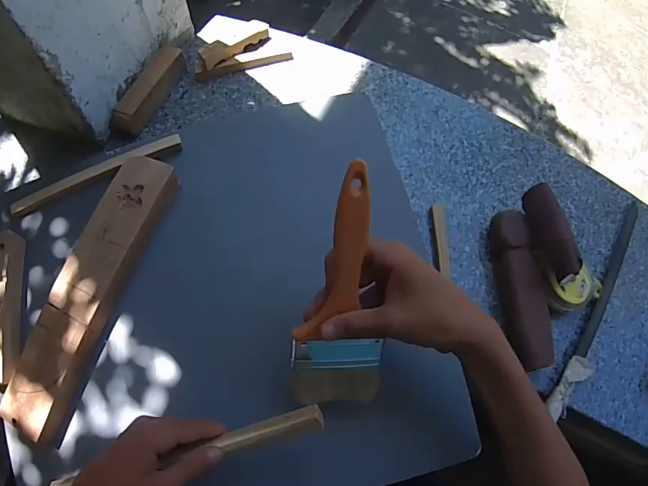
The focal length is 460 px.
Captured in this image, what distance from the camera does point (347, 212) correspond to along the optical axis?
291 mm

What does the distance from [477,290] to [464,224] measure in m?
0.073

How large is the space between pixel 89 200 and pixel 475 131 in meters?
0.446

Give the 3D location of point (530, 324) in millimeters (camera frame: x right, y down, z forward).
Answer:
(197, 72, 403)

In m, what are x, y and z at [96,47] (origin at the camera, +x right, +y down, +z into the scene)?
(-0.231, -0.214, 0.411)

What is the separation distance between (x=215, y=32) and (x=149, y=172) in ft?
0.845

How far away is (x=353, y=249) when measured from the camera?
0.982 ft

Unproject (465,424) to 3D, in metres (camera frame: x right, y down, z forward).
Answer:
(0.129, 0.160, 0.379)

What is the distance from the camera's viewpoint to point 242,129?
0.504m

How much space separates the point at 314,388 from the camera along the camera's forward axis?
0.343m

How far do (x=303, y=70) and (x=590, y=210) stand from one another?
15.29 inches

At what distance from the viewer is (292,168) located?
1.570 ft

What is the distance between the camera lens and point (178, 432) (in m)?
0.294

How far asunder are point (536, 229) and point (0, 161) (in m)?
0.654

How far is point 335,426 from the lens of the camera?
14.53 inches

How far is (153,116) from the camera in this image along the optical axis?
517 millimetres

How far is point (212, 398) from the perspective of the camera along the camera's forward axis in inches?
17.16
